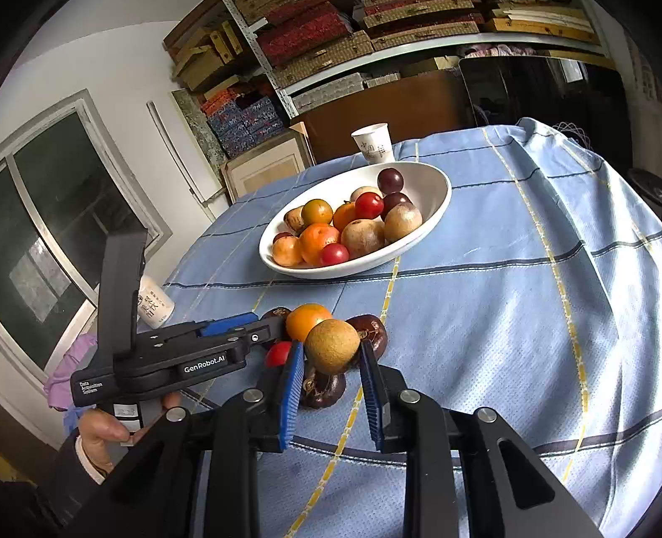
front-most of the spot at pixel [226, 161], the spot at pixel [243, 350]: spot at pixel [243, 350]
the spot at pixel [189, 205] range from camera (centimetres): 140.5
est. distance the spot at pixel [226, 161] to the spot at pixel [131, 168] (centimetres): 72.0
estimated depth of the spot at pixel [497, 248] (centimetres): 21.2
